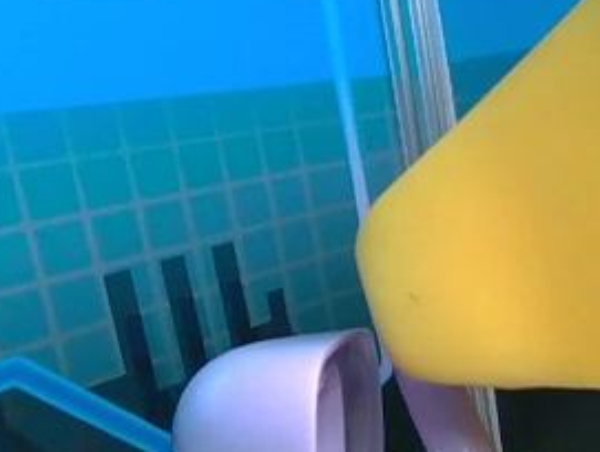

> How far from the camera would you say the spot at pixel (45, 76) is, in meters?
around 0.566 metres
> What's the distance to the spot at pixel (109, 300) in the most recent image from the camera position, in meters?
around 0.585 metres
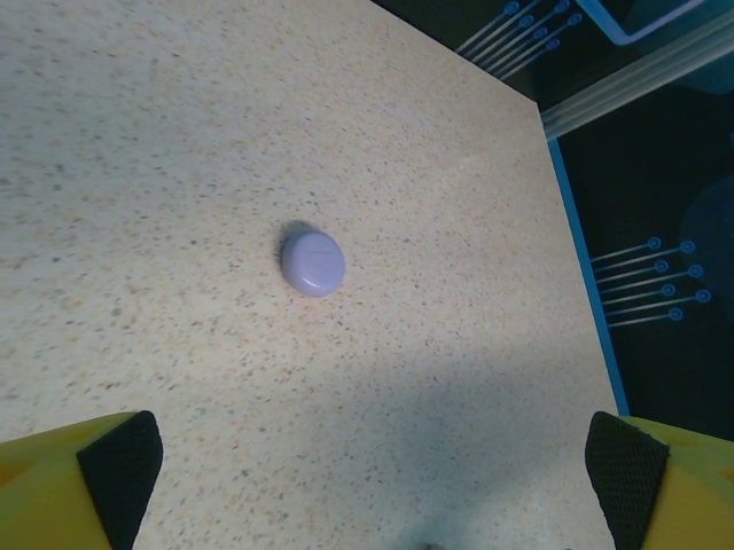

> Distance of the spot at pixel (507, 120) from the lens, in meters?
around 0.649 metres
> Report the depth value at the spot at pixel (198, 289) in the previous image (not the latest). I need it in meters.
around 0.630 metres
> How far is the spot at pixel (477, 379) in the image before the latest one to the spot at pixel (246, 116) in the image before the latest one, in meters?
around 0.607 metres
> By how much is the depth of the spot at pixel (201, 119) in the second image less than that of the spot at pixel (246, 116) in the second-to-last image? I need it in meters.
0.358 metres
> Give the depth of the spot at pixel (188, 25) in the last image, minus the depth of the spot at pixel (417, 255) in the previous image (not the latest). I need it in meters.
0.251 metres
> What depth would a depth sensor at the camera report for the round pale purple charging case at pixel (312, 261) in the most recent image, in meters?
around 0.314 metres
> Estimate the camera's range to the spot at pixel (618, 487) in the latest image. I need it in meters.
around 0.084 metres
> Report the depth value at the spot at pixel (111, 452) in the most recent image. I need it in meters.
around 0.079 metres
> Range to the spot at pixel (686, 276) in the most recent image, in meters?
around 0.641 metres
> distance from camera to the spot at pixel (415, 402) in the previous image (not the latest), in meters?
around 0.077 metres
